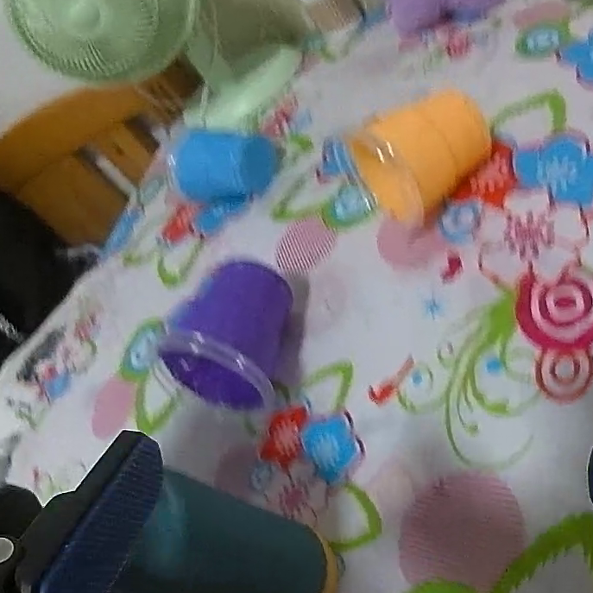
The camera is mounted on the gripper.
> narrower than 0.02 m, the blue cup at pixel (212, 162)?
no
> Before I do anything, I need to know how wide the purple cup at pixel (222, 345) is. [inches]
2.6 in
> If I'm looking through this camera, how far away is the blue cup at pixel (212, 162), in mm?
425 mm
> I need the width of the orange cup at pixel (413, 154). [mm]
59 mm
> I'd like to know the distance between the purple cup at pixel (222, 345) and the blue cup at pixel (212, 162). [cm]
21.9 cm
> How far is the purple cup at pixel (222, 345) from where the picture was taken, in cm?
26.2 cm
